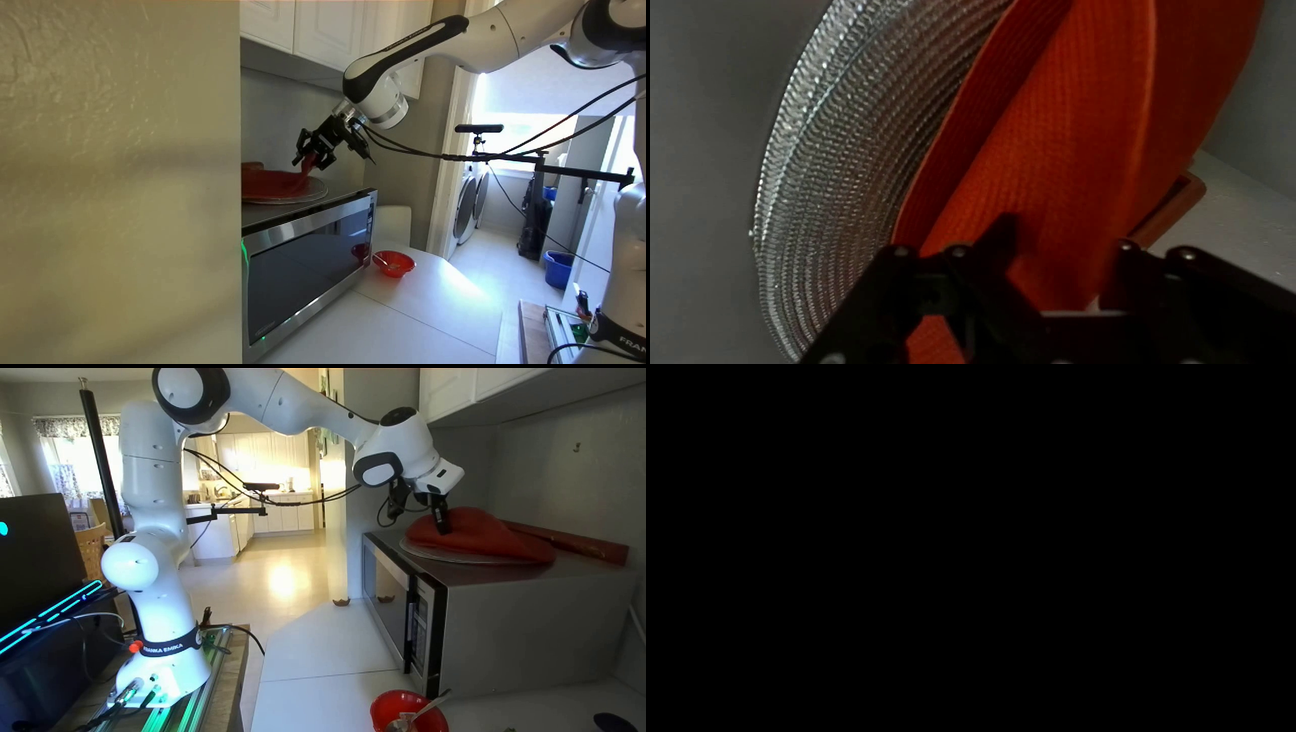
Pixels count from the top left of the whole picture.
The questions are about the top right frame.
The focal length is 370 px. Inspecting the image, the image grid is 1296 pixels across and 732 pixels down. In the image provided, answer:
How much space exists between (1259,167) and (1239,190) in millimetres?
41

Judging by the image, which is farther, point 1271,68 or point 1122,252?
point 1271,68

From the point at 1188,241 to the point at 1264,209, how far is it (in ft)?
0.341

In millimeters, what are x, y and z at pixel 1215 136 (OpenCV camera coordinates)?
(338, -67, 520)

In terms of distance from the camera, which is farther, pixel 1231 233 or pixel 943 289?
pixel 1231 233

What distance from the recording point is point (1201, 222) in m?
0.518

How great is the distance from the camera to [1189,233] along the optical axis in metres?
0.516

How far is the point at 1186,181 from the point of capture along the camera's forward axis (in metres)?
0.506

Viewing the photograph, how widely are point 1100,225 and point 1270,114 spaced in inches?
17.21

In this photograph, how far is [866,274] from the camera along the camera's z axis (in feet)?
0.368

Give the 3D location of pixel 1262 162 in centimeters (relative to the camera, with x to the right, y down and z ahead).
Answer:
(38.0, -2.9, 49.0)

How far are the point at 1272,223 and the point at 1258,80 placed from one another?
0.635 feet

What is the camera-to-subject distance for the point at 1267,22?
0.370 meters

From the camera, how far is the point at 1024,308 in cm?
8.9

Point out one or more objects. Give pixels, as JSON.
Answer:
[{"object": "disc", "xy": [872, 142]}]

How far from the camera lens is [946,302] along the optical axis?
0.118 meters

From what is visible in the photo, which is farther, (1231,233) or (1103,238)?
(1231,233)

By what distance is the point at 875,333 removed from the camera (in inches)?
3.52
